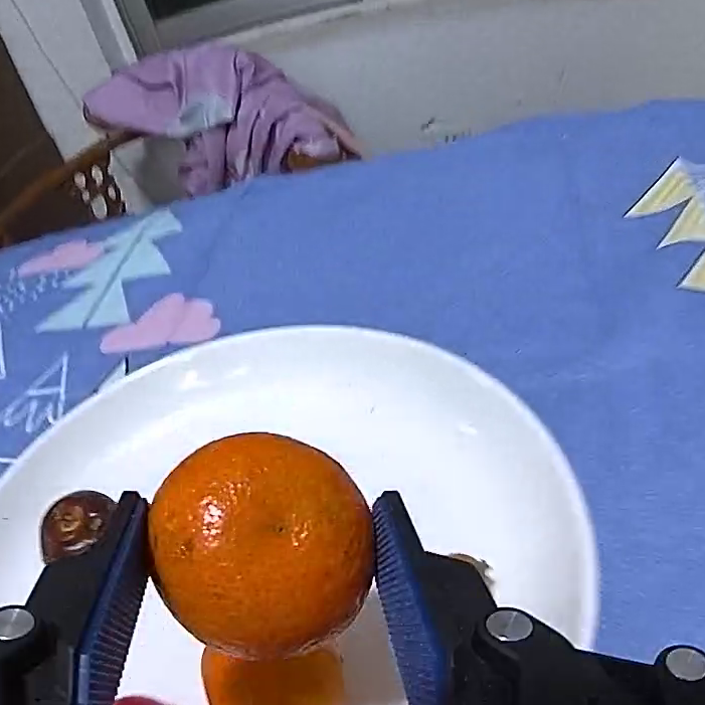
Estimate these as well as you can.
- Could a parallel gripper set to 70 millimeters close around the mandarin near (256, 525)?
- Yes.
